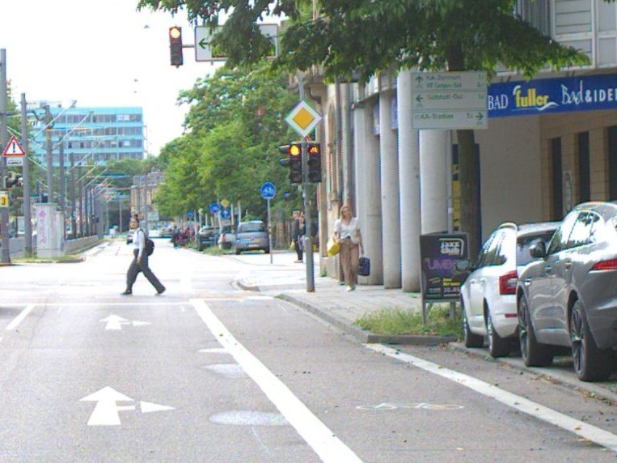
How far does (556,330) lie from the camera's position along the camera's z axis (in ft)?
93.6

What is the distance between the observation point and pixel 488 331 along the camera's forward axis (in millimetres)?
33718

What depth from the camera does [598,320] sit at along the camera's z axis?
86.2 ft

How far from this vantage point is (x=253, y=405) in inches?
921

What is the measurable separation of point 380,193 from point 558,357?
3156 centimetres

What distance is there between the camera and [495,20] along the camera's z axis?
125ft

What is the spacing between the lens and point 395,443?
62.9ft

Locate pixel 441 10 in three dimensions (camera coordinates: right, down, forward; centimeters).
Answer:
(177, -291, 3701)

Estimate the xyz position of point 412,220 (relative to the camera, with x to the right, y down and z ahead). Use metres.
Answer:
(2.07, -0.22, 55.82)

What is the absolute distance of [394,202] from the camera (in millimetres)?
59530

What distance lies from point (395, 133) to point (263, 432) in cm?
3963

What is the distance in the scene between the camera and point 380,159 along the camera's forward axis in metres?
59.8

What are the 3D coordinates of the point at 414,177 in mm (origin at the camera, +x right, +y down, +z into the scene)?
(2130, -1070, 55823)

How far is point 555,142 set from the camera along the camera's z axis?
59802mm
